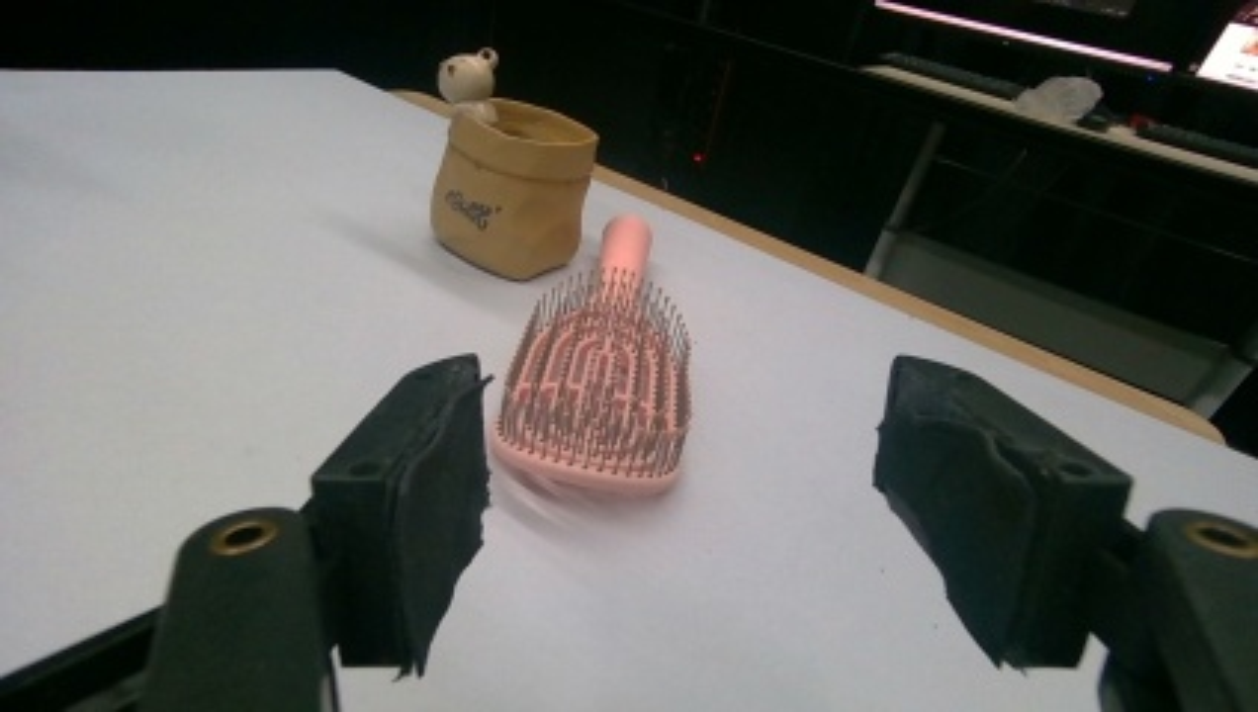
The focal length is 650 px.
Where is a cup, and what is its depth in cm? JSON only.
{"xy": [508, 185], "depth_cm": 32.3}
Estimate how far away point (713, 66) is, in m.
1.876
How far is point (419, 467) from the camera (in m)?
0.070
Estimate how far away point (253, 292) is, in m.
0.290
